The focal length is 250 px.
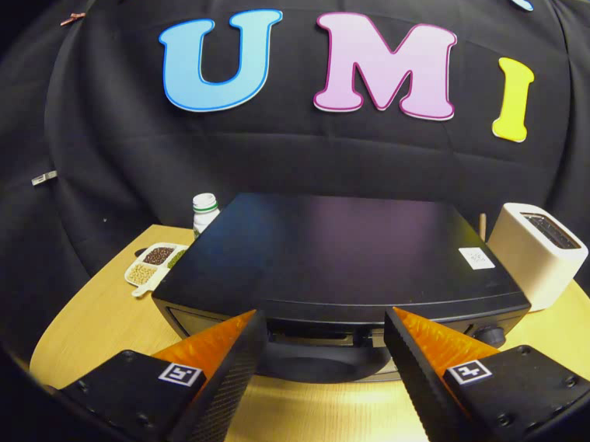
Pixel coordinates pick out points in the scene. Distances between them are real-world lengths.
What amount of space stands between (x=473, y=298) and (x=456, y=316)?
0.030m

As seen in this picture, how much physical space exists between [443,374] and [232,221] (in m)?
0.283

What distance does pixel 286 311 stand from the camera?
18.3 centimetres

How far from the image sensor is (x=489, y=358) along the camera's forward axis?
60 millimetres

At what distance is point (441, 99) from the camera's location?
480mm

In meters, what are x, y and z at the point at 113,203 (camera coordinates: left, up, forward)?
(0.603, 0.053, 0.683)

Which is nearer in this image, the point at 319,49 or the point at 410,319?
the point at 410,319

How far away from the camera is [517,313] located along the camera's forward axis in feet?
0.482

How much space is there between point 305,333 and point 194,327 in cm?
10.8

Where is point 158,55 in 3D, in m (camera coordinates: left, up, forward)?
(0.386, 0.484, 0.458)

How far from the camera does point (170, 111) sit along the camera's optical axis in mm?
554

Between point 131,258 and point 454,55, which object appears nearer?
point 454,55

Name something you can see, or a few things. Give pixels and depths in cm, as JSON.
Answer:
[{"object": "small tray", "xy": [153, 264], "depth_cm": 55.7}, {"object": "white bottle", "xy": [204, 210], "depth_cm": 41.1}, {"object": "oven", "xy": [338, 260], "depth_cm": 23.6}, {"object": "round knob", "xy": [490, 335], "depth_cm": 15.8}, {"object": "white toaster", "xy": [536, 252], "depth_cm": 27.7}, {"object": "small pale sticker", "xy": [476, 258], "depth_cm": 21.5}]

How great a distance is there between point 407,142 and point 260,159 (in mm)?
371

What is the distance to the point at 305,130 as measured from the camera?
1.852ft

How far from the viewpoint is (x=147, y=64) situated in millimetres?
470

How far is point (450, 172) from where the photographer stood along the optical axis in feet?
1.913

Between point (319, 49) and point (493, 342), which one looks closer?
point (493, 342)
